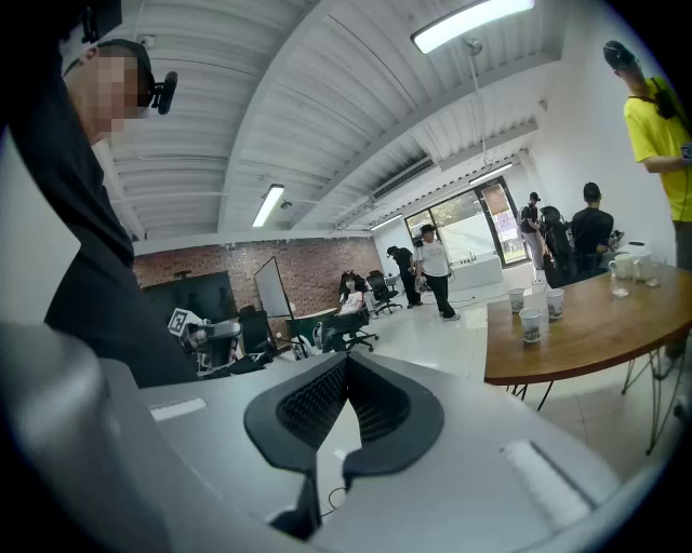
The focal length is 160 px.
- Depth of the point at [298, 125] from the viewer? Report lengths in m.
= 1.461
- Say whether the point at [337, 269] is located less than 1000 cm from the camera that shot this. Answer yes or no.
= yes
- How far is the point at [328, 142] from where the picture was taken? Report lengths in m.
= 1.855
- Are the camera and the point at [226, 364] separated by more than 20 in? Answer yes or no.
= no
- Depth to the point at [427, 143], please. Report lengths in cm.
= 223.2
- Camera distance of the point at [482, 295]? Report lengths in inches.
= 105.4
